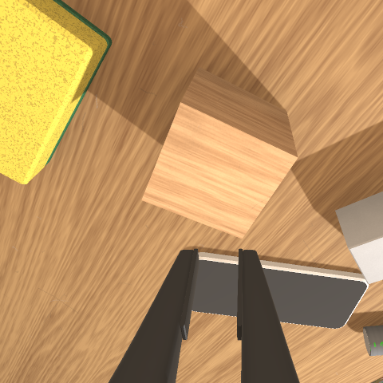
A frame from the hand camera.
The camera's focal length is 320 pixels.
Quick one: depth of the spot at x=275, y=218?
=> 238 mm
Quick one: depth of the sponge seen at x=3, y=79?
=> 177 mm
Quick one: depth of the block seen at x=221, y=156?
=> 149 mm
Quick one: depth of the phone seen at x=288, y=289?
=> 270 mm
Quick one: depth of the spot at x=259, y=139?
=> 142 mm
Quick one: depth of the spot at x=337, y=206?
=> 223 mm
